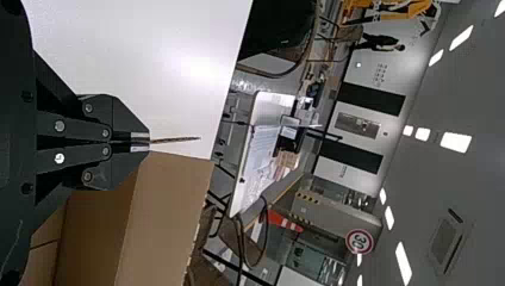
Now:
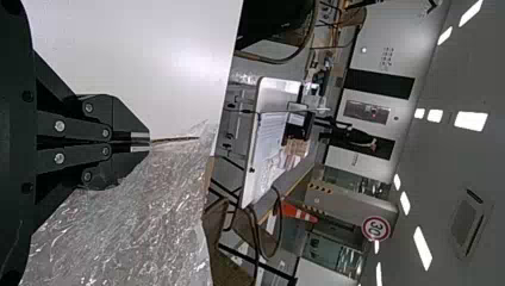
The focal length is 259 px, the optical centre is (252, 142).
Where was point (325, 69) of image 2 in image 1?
[320, 81]
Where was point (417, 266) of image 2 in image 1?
[397, 281]
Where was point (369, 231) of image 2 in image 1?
[353, 244]
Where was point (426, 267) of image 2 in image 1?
[406, 282]
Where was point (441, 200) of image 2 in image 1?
[423, 217]
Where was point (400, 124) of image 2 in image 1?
[389, 140]
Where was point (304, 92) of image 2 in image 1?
[298, 106]
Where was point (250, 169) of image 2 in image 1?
[241, 180]
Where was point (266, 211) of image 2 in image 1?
[252, 218]
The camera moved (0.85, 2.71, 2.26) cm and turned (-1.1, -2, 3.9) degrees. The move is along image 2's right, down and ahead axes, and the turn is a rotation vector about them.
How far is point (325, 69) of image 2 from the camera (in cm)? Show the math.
Match in image 1: (320, 81)
Lens distortion: small
Corrected for the turn = (320, 81) rotated by (1.1, 2, -3.9) degrees = (326, 70)
Shift in x = 326 - 325 = 1 px, too small to triangulate
Depth by eye: about 521.5 cm
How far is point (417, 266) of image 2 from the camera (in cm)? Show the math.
Match in image 1: (397, 281)
Lens distortion: small
Corrected for the turn = (397, 281) rotated by (1.1, 2, -3.9) degrees = (417, 267)
Shift in y = 267 - 266 = 1 px, too small to triangulate
Depth by eye: about 463.8 cm
